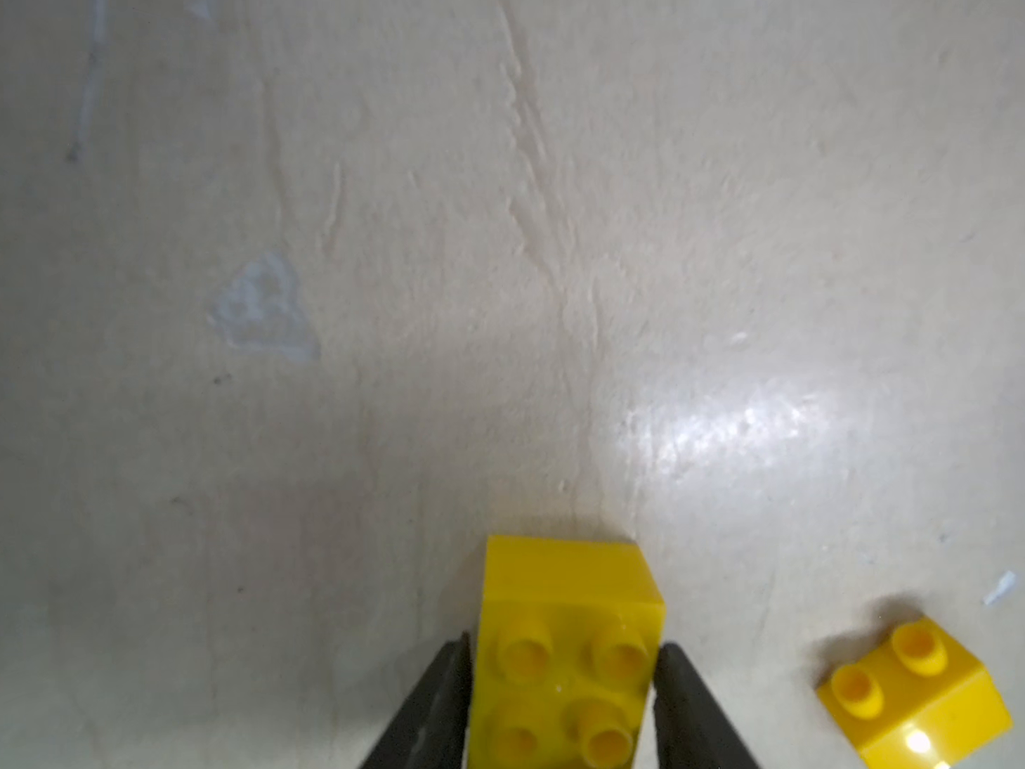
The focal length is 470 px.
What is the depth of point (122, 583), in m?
0.09
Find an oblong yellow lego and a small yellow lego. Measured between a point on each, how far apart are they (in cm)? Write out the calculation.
Oblong yellow lego: pixel (564, 696), depth ≈ 8.3 cm
Small yellow lego: pixel (913, 703), depth ≈ 10.0 cm
Difference in the image plane ≈ 7.5 cm
Depth difference = 10.0 - 8.3 = 1.7 cm
Total distance = √(difference in the image plane² + depth difference²) = √(7.5² + 1.7²) = 7.7 cm
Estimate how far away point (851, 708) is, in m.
0.10
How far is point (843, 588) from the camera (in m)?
0.11
